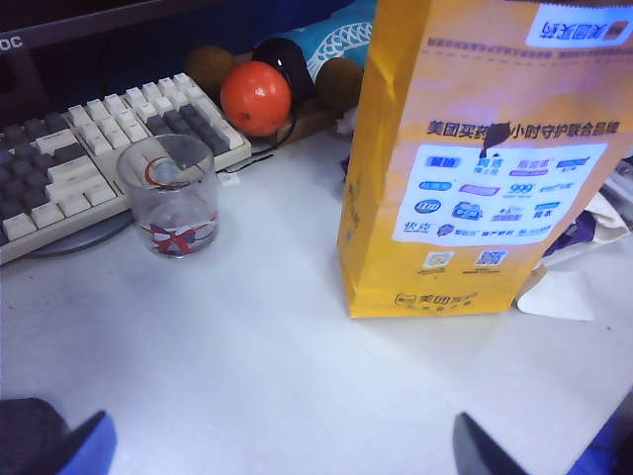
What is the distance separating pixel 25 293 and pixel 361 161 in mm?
309

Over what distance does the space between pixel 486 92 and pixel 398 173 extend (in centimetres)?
6.6

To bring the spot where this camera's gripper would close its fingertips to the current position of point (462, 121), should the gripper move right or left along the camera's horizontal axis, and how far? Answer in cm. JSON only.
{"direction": "right", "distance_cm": 8.2}

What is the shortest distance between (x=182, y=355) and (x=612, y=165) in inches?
13.13

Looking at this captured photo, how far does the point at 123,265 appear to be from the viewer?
41.7cm

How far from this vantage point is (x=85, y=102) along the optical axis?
51.8 centimetres

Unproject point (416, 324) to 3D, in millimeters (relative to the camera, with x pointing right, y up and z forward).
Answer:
(83, -77, 404)

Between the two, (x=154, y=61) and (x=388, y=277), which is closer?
(x=388, y=277)

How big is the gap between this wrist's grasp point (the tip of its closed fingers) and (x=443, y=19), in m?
0.182

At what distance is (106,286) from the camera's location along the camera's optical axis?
40.1 centimetres

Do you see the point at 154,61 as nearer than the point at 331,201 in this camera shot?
No

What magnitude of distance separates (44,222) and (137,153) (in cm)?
10.0

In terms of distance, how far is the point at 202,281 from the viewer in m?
0.413

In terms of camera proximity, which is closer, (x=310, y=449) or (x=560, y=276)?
(x=310, y=449)

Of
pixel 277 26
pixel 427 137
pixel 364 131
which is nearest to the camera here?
pixel 427 137

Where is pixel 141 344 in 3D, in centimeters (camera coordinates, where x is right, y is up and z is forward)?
(-14.9, -8.7, 36.8)

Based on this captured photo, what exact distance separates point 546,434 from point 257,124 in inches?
15.61

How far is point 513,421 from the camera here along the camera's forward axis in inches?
13.96

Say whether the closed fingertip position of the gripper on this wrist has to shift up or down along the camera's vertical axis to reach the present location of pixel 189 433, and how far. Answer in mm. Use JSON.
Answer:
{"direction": "down", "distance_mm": 104}

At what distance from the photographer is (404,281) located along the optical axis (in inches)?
13.96

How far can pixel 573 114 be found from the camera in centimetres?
23.7

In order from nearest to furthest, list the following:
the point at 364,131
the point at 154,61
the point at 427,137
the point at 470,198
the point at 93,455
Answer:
the point at 93,455 → the point at 427,137 → the point at 470,198 → the point at 364,131 → the point at 154,61

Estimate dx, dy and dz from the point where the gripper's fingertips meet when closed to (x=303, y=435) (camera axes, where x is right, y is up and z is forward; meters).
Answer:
(-0.007, -0.108, 0.238)

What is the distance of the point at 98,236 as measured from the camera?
16.76 inches

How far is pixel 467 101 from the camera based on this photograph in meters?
0.229

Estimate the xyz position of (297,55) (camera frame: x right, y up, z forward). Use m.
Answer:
(-0.033, 0.220, 0.542)

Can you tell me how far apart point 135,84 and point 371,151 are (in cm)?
38.5
